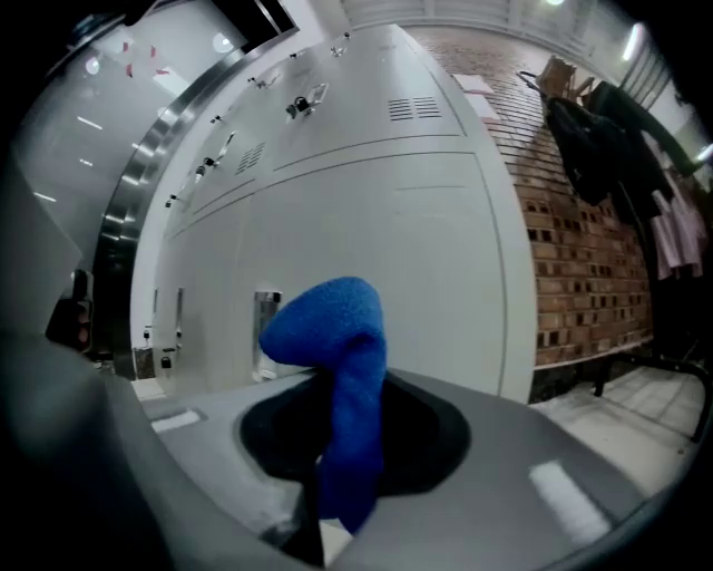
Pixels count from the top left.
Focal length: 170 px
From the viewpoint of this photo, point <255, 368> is 16.8 centimetres away.
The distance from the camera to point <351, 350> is 8.3 centimetres.
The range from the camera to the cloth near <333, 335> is 8.5 centimetres.
